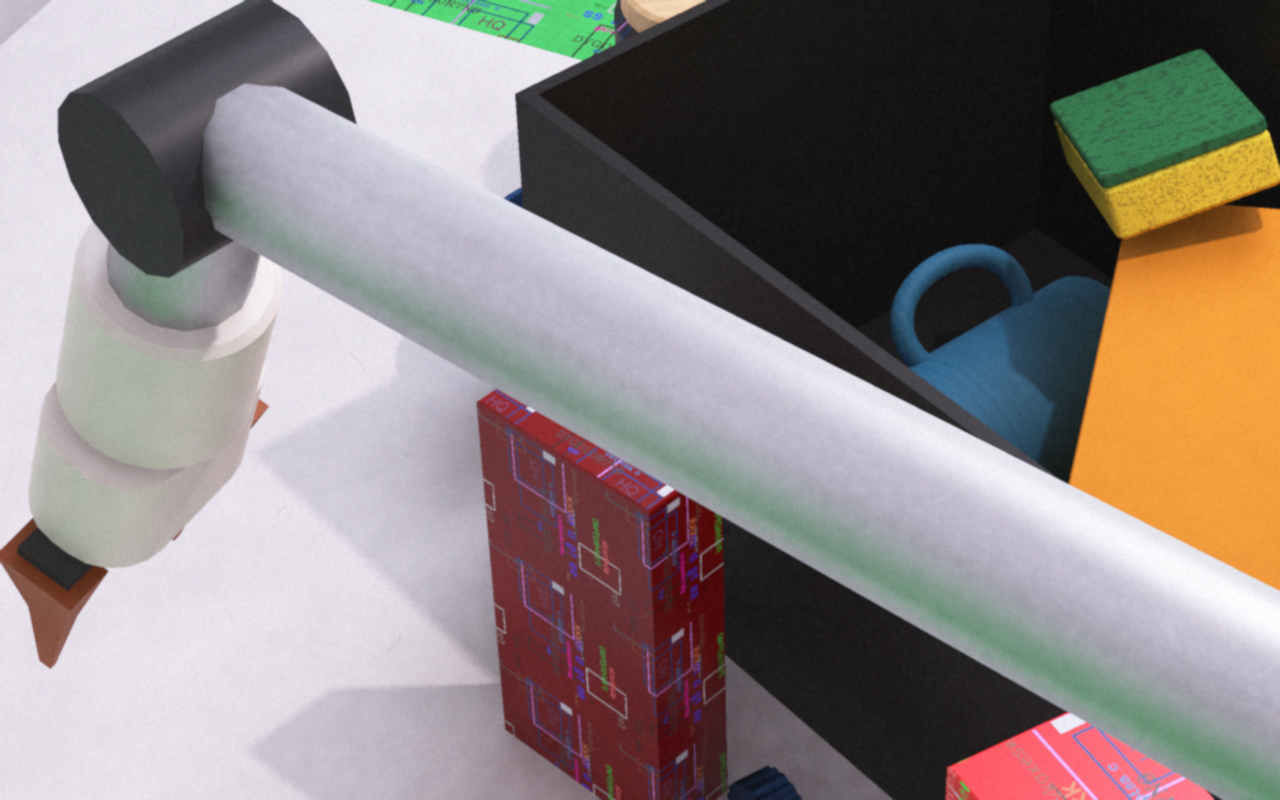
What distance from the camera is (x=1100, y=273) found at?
4.916ft

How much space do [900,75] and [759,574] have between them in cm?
25.7

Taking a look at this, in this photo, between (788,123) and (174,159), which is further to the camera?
(788,123)

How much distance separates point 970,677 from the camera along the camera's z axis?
117.1 cm

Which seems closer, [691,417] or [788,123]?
[691,417]

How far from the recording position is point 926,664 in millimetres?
1193

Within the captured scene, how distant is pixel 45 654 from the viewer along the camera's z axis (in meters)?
1.144

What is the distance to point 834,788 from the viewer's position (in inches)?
49.90

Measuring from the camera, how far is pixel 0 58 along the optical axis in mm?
1663

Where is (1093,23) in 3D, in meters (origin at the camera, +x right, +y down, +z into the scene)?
(0.203, -0.169, 1.421)

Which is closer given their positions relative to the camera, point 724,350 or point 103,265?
point 724,350

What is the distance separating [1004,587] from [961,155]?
76.2 centimetres

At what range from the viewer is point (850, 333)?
1.138 meters

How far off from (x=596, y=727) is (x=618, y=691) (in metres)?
0.033

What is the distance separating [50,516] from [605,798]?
0.968 feet

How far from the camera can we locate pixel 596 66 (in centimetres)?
126.6

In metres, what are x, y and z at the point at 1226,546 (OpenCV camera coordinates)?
(0.210, 0.052, 1.136)
